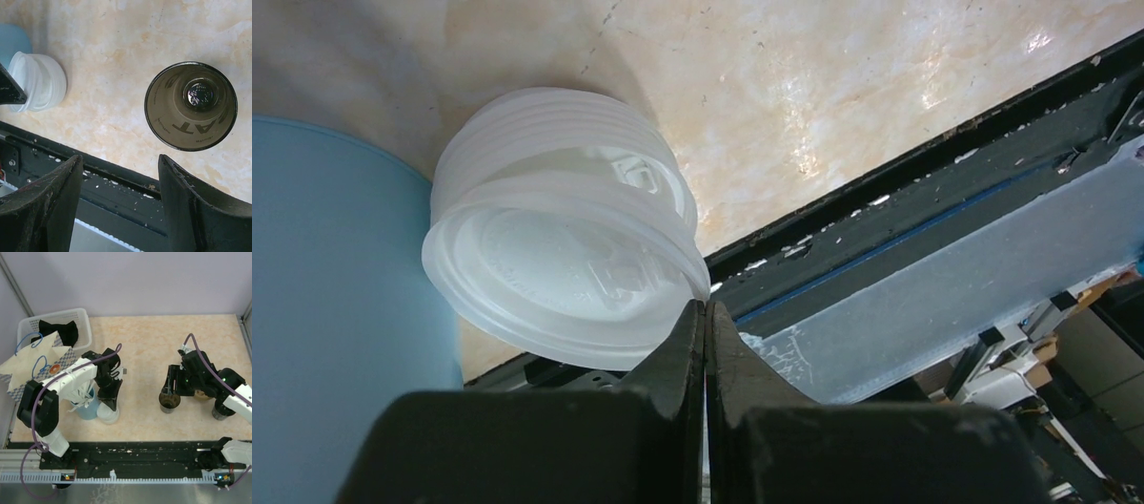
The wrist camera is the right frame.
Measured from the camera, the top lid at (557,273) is 157 millimeters away.
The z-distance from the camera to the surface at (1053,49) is 250 millimeters.
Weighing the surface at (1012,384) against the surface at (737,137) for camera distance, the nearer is the surface at (737,137).
